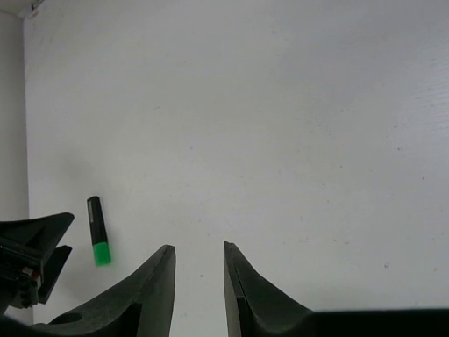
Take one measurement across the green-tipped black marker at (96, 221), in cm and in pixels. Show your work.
Real size: about 10.3 cm
Edge pixels: (92, 197), (104, 265)
Apparent size = sqrt((104 - 92)^2 + (265 - 197)^2) = 69 px
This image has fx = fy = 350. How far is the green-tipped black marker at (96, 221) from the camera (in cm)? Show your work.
Depth = focal length * real size / apparent size = 350 * 10.3 / 69 = 52.2 cm
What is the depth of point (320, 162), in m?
0.302
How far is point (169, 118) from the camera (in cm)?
42.2
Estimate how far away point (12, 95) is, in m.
0.729
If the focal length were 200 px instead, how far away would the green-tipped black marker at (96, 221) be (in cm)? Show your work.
Depth = focal length * real size / apparent size = 200 * 10.3 / 69 = 29.9 cm
